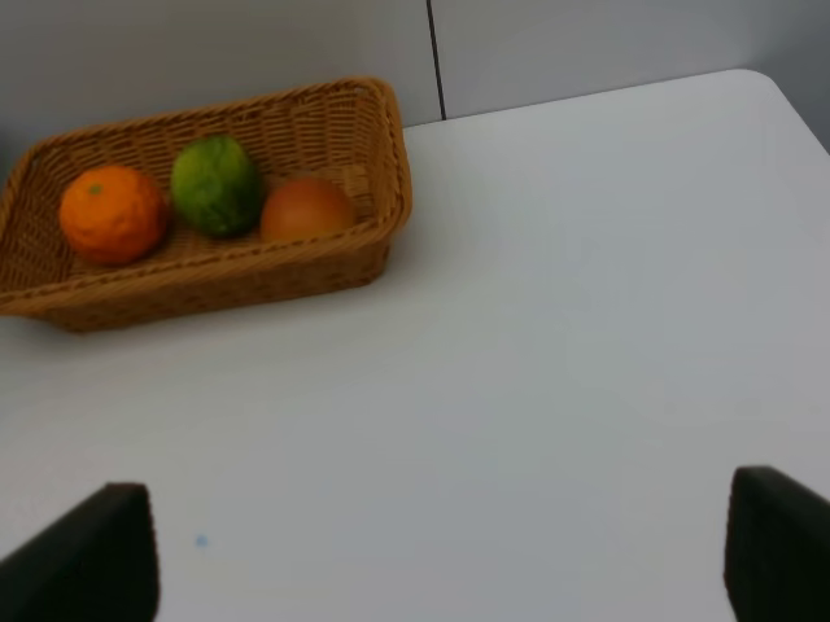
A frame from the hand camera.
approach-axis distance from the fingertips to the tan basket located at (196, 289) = 388 mm.
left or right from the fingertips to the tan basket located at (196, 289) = Left.
